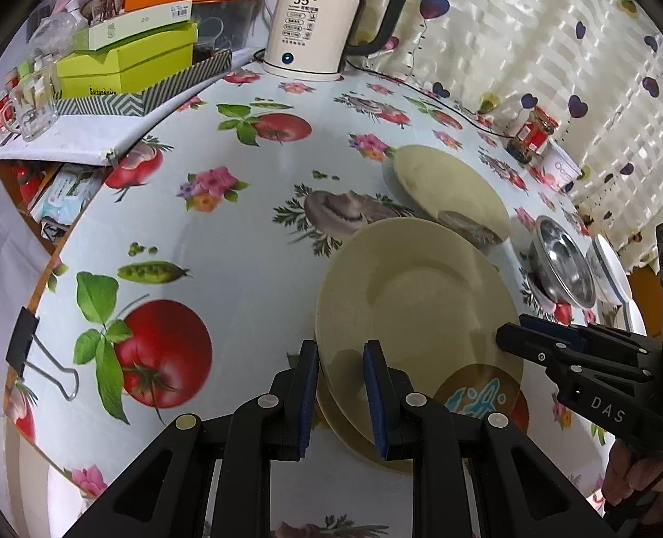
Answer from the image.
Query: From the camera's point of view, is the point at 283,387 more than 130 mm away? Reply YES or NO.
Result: NO
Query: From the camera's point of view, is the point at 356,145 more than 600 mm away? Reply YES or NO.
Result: NO
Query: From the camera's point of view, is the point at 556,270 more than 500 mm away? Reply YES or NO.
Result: NO
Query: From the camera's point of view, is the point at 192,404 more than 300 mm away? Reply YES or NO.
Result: NO
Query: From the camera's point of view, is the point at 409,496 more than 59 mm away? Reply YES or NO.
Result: YES
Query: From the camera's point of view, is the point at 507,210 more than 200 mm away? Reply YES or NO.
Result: YES
